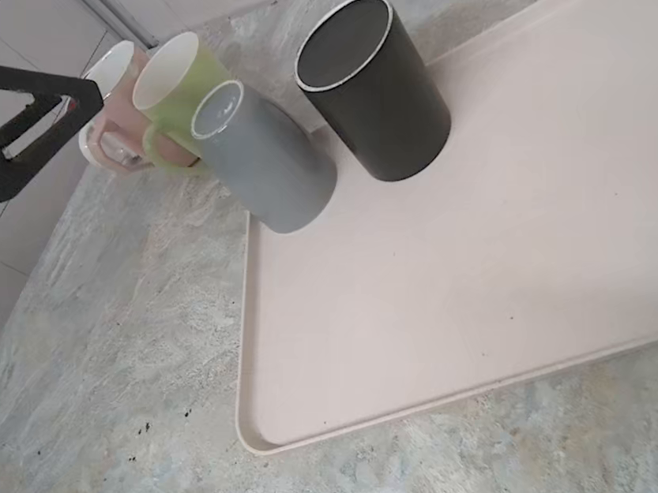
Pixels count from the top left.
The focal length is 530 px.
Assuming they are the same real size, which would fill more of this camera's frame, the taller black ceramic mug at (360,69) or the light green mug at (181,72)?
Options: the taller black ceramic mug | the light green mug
the taller black ceramic mug
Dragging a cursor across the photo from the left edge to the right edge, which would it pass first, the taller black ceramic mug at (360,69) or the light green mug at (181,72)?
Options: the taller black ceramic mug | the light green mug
the light green mug
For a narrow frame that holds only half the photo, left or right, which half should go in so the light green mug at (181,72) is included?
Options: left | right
left
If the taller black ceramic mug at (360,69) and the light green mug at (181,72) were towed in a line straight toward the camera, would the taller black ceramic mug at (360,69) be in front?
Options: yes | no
yes
